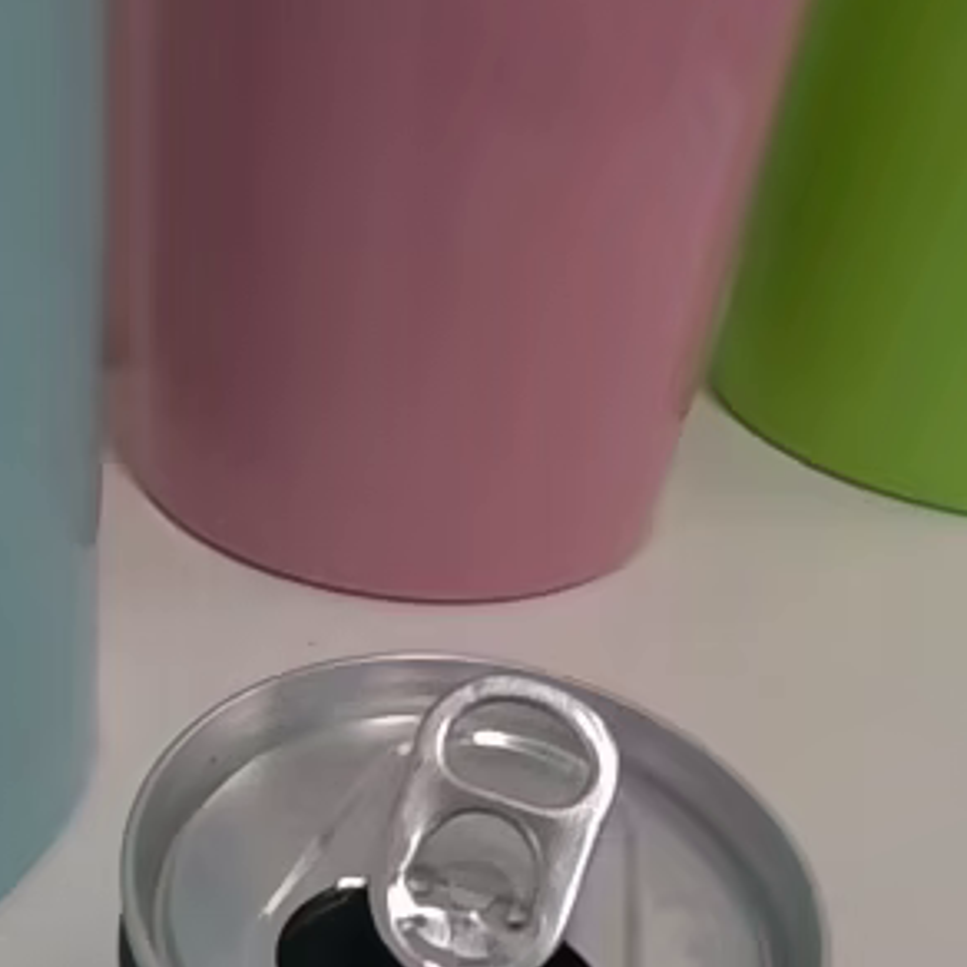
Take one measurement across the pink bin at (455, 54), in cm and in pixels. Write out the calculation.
Actual span ~ 13.7 cm
Edge pixels: (124, 107), (769, 107)
Span in pixels = 769 - 124 = 645 px
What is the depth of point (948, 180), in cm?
34.9
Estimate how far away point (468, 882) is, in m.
0.099
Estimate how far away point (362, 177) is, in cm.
25.8
